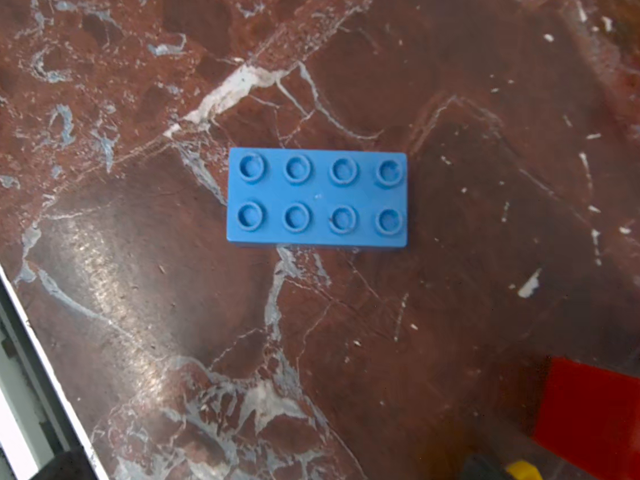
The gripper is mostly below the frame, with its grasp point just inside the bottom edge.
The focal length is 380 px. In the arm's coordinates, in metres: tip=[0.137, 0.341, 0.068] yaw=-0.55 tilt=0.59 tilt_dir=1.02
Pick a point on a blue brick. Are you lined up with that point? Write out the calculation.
Blue brick: pixel (321, 197)
Where the gripper would land: (270, 409)
Error right in the image ≈ 0.018 m
Error up in the image ≈ 0.073 m
Image right, in the arm's axes = (cos(yaw), sin(yaw)) = (cos(-0.55), sin(-0.55)) = (0.853, -0.523)
Image up, in the arm's axes = (-sin(yaw), cos(yaw)) = (0.523, 0.853)
Move = error right × image right + error up × image up = 0.018 × (0.853, -0.523) + 0.073 × (0.523, 0.853) = (0.054, 0.053) m
Target = tip + move = (0.137, 0.341) + (0.054, 0.053) = (0.191, 0.394) m
Length of the move = √(0.054² + 0.053²) = 0.076 m
Lined up (within 0.02 m)? 0.076 ≥ 0.02, so no
